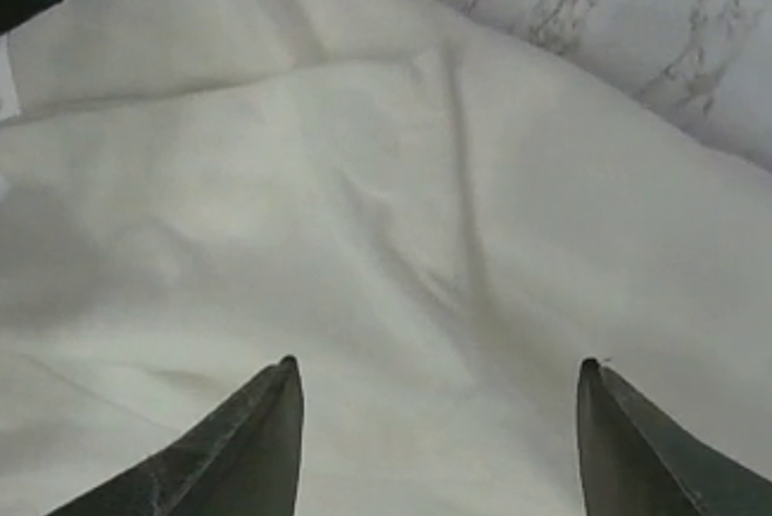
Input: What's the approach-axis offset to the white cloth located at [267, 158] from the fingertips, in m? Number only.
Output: 0.103
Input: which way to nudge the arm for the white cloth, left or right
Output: left
